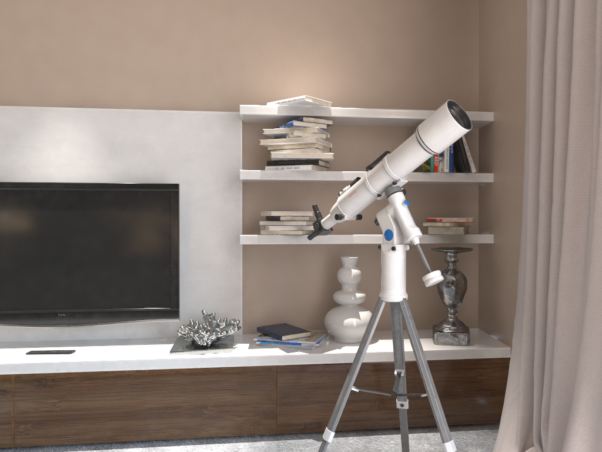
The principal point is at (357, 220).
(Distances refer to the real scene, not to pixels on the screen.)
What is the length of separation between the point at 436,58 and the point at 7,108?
228 cm

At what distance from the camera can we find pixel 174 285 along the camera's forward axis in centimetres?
260

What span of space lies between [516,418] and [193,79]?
228 cm

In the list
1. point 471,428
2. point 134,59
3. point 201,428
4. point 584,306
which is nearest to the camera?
point 584,306

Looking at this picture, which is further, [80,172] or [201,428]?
[80,172]

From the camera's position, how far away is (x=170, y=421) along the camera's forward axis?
2348 millimetres

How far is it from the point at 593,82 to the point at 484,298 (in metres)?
1.54

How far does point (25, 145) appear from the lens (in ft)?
8.67

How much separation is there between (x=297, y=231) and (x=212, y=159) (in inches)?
24.5

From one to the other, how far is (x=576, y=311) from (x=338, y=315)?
4.19 feet

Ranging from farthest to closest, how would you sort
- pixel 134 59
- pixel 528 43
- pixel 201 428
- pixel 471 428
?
1. pixel 134 59
2. pixel 471 428
3. pixel 201 428
4. pixel 528 43

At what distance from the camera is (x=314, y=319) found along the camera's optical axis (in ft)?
9.44

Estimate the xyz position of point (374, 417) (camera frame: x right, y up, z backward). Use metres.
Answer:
(0.08, -0.94, -2.47)

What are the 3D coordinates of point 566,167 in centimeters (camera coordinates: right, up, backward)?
(67, 17, -167)

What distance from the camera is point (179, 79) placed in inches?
109

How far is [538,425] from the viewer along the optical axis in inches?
71.7

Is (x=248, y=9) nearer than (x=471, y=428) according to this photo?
No

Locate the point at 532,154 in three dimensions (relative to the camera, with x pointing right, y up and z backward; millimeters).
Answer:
(670, 254, -1978)

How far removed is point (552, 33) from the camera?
6.08 feet

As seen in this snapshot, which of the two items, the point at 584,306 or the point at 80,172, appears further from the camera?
the point at 80,172

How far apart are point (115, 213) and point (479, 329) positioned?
80.7 inches

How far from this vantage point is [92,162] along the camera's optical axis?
2.68 m

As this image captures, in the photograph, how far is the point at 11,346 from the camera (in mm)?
2556
